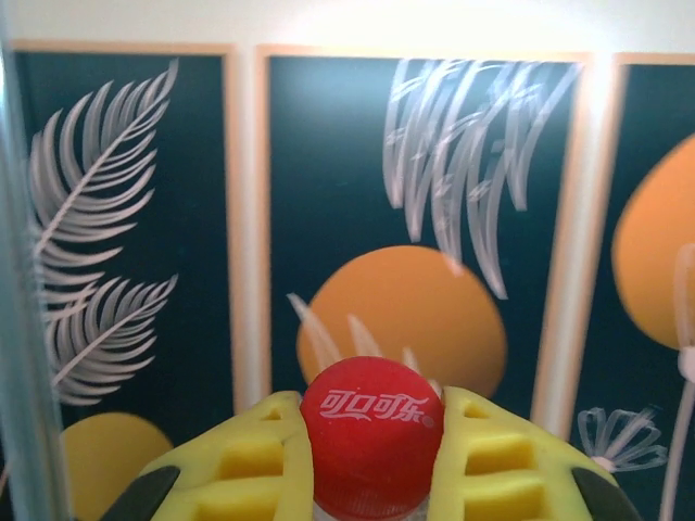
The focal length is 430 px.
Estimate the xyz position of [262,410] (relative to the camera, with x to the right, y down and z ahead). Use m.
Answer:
(-0.016, 0.029, 0.083)

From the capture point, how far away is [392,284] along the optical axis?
46.8cm

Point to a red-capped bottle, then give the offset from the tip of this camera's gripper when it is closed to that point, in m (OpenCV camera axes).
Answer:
(371,429), offset (0.004, -0.003, -0.012)

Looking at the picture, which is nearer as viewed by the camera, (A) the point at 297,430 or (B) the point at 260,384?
(A) the point at 297,430

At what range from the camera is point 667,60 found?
40.9cm

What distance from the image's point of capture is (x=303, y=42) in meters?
0.419

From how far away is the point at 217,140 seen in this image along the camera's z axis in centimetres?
44.2

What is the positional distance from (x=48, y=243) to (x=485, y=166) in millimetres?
481

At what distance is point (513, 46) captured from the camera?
41.2cm

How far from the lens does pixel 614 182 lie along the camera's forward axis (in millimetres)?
435

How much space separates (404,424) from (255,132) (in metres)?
0.406

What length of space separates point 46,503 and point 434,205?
1.912 feet

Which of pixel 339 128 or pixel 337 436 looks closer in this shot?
pixel 337 436

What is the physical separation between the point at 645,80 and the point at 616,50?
42mm

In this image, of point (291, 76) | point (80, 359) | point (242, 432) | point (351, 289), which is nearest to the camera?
point (242, 432)

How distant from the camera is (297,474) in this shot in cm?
6.9

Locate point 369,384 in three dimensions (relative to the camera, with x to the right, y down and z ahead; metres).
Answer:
(0.005, 0.025, 0.087)

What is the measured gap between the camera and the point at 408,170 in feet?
1.446
